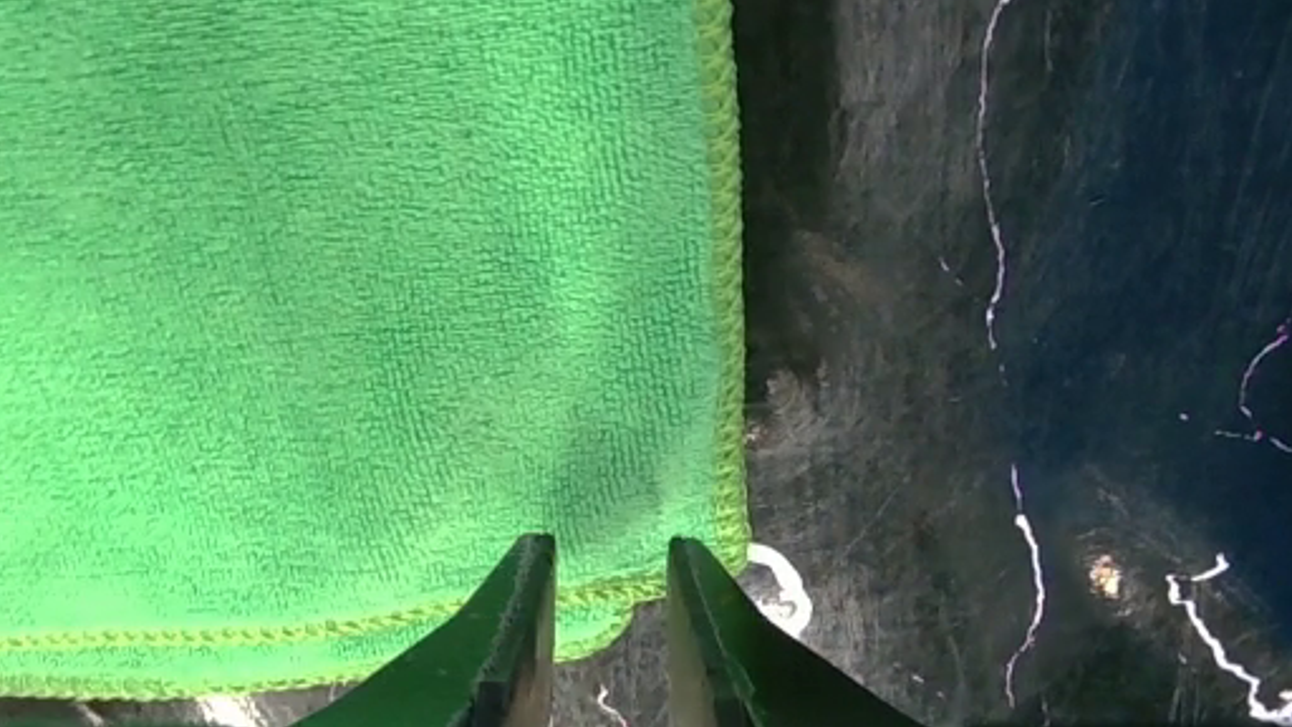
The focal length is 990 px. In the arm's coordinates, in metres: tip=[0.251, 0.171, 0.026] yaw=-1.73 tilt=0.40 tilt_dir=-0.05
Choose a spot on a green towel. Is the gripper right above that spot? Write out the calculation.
Green towel: pixel (271, 172)
Going straight down, the gripper lands at: (613, 519)
Error right in the image ≈ -0.046 m
Error up in the image ≈ 0.055 m
Image right, in the arm's axes = (cos(yaw), sin(yaw)) = (cos(-1.73), sin(-1.73)) = (-0.159, -0.987)
Image up, in the arm's axes = (-sin(yaw), cos(yaw)) = (0.987, -0.159)
Move = error right × image right + error up × image up = -0.046 × (-0.159, -0.987) + 0.055 × (0.987, -0.159) = (0.062, 0.037) m
Goal = tip + move = (0.251, 0.171) + (0.062, 0.037) = (0.313, 0.208) m
Length of the move = √(0.062² + 0.037²) = 0.072 m
Lined up (within 0.02 m)? 0.072 ≥ 0.02, so no
